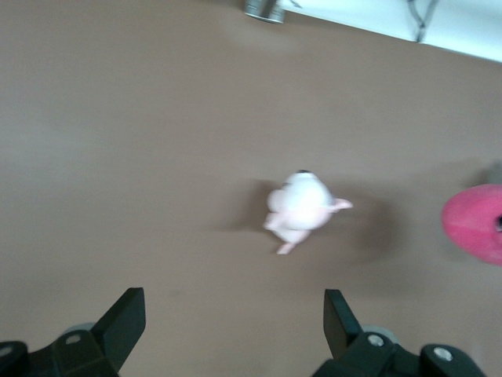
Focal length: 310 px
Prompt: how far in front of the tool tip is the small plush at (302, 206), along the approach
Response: around 39.0 centimetres

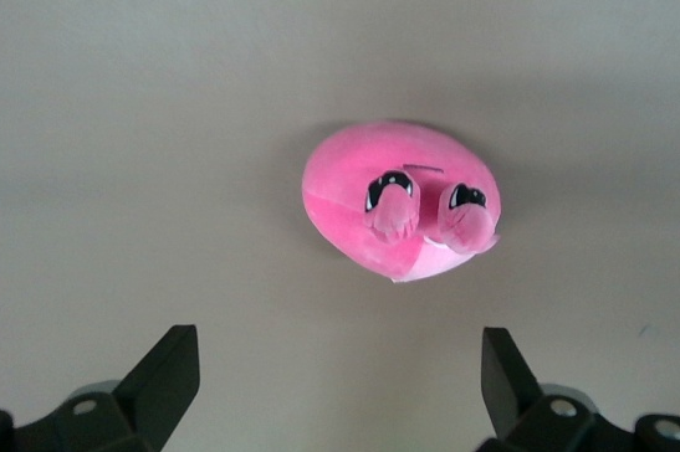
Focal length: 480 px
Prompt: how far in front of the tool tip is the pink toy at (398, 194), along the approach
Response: around 19.4 centimetres

